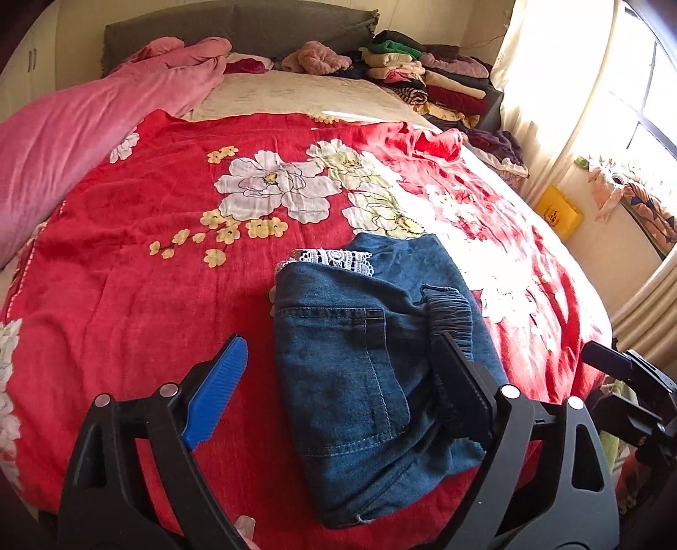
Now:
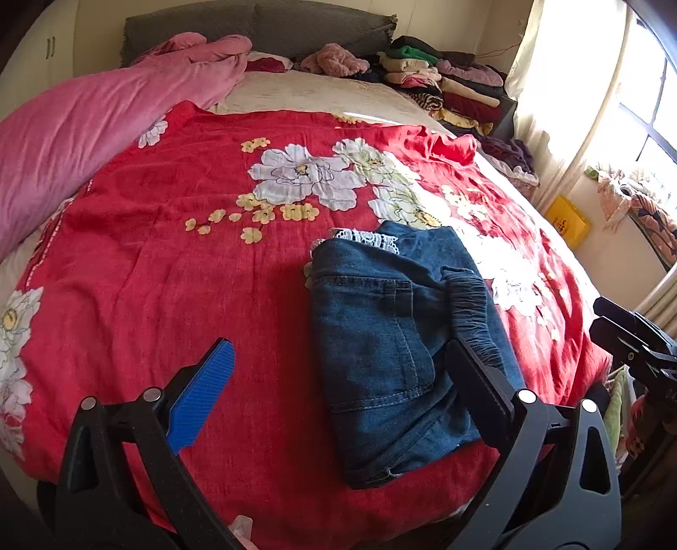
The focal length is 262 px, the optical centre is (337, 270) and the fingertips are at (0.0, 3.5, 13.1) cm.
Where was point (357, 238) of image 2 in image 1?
[324, 260]
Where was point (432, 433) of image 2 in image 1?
[407, 476]
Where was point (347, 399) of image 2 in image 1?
[312, 446]
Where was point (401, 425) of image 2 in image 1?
[371, 471]
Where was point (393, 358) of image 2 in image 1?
[362, 401]
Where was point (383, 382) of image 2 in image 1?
[350, 428]
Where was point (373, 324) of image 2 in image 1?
[341, 361]
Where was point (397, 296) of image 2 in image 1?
[368, 327]
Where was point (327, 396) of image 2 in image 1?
[293, 441]
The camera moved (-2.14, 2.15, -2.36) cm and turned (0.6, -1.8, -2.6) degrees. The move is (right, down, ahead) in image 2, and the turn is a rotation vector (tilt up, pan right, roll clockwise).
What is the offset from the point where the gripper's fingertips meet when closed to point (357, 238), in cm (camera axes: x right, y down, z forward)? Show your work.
In image 1: (324, 260)
Lens distortion: small
Without the rotation = (324, 260) rotated by (-0.6, 1.8, 2.6) degrees = (333, 262)
Disparity in x = 333 - 357 = -24 px
Pixels from centre = 333 - 337 = -4 px
Depth = (focal length * move right - pixels from centre * move ahead) / disparity = (262 * (-2.14) - (-4) * (-2.36)) / (-24) = (-560.68 - 9.44) / (-24) = -570.12 / (-24) = 23.8 cm
Right of the camera = (x - centre x) * depth / focal length = (357 - 337) * 23.8 / 262 = 1.8 cm
Down from the camera = (y - centre y) * depth / focal length = (238 - 270) * 23.8 / 262 = -2.9 cm
Offset = (right, down, depth) - fingertips = (1.8, -2.9, 23.8) - (0.0, 3.5, 13.1) = (1.8, -6.4, 10.7) cm
Between the fingers? no
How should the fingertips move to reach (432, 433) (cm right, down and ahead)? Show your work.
In image 1: (407, 476)
Lens distortion: too large to triangulate
Depth by eye ≈ 13.7 cm
Right of the camera ≈ 6.1 cm
Down from the camera ≈ 10.4 cm
Offset = (right, down, depth) - fingertips = (6.1, 10.4, 13.7) - (0.0, 3.5, 13.1) = (6.1, 6.9, 0.6) cm
Between the fingers? no
